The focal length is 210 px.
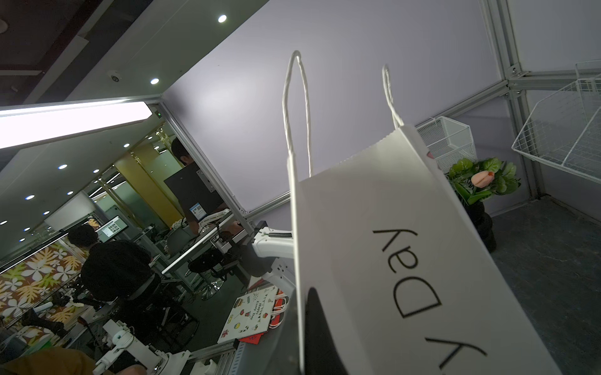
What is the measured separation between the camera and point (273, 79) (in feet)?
2.301

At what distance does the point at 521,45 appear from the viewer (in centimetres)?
55.2

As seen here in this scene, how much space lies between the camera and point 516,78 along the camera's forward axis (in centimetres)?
58.4

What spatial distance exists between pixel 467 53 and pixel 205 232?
1.154 m

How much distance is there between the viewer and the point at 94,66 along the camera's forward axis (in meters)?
2.151

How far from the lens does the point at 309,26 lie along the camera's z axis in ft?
2.076

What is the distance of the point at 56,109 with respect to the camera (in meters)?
0.455

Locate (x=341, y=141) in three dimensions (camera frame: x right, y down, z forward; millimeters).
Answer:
(140, -138, 752)

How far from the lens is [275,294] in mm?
989

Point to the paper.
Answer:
(406, 260)

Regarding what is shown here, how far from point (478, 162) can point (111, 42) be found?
300.7 centimetres

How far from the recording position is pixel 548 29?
1.560 ft

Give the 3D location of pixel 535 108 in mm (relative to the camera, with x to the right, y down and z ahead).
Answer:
(651, -191, 585)

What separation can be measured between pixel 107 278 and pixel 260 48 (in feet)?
8.806

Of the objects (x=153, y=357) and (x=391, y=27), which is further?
(x=153, y=357)

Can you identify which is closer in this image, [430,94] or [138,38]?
[430,94]

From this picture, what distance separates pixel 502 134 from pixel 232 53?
2.976 ft

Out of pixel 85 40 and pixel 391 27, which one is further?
pixel 85 40
